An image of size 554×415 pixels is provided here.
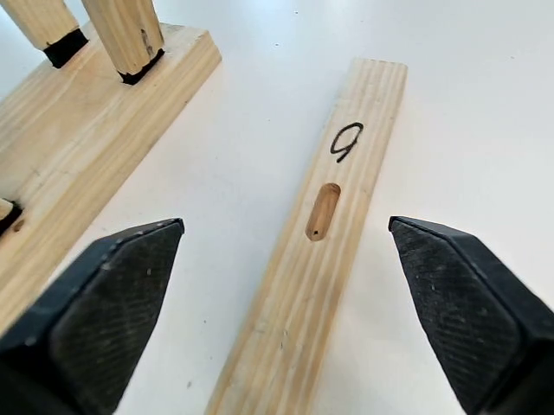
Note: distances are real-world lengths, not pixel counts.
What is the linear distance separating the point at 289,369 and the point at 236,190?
0.100 m

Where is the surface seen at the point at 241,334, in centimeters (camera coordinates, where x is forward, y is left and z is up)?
(11.4, 1.8, -5.1)

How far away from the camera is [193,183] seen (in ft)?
0.559

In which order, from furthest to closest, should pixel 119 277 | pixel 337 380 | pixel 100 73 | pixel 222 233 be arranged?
pixel 100 73 > pixel 222 233 > pixel 337 380 > pixel 119 277

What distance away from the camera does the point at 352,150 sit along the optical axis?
145 millimetres

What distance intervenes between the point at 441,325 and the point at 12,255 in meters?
0.204

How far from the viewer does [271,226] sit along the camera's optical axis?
14.5cm

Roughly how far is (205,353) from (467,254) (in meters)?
0.113

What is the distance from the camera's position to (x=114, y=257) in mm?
63

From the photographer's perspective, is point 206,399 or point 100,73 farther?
point 100,73

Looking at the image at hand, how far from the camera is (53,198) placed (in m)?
0.155

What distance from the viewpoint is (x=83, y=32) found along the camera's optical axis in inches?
9.22

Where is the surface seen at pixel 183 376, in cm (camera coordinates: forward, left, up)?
(12.0, 4.5, -7.3)

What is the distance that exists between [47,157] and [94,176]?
36 millimetres

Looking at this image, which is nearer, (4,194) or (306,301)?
(306,301)

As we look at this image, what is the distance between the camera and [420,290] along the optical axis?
0.269 feet

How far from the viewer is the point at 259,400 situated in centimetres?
10.3

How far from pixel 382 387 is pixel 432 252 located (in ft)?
0.219

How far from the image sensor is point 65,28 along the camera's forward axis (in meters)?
0.204

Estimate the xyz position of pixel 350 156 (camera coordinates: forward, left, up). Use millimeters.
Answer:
(143, -37, 33)

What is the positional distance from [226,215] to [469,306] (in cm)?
12.2

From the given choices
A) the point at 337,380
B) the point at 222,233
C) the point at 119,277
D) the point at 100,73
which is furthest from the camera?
the point at 100,73
